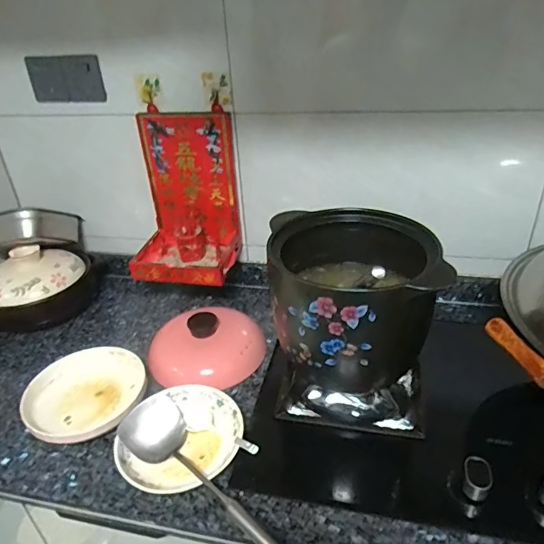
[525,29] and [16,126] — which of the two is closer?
[16,126]

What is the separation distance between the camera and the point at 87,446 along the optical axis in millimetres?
750

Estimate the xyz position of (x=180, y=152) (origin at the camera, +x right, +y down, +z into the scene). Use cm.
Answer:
(-19.7, -25.8, 97.1)

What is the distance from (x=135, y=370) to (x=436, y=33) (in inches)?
66.92

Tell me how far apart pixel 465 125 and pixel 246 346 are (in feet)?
1.943

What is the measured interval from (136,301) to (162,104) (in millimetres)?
472

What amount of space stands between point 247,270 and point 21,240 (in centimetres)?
52.2

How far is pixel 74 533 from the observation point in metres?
1.270

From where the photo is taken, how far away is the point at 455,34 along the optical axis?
1761 millimetres

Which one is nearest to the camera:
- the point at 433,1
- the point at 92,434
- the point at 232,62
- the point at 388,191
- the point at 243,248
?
the point at 92,434

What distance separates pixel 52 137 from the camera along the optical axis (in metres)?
1.098

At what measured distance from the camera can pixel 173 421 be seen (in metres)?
0.700

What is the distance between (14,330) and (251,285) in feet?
1.804

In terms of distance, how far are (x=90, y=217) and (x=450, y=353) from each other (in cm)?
102.1

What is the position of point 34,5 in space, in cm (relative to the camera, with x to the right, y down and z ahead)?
(-60.8, -68.2, 115.5)

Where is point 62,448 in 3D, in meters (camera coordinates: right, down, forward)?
(-0.346, 0.291, 0.744)

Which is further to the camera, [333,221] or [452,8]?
[452,8]

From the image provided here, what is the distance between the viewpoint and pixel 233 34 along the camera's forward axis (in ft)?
2.787

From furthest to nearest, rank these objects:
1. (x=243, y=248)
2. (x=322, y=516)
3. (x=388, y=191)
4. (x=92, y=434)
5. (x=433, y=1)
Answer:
1. (x=433, y=1)
2. (x=243, y=248)
3. (x=388, y=191)
4. (x=92, y=434)
5. (x=322, y=516)

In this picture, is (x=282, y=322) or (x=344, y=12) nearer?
(x=282, y=322)

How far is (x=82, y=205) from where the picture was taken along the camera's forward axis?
1258mm

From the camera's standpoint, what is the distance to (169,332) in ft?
3.093

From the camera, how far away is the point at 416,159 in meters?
0.918
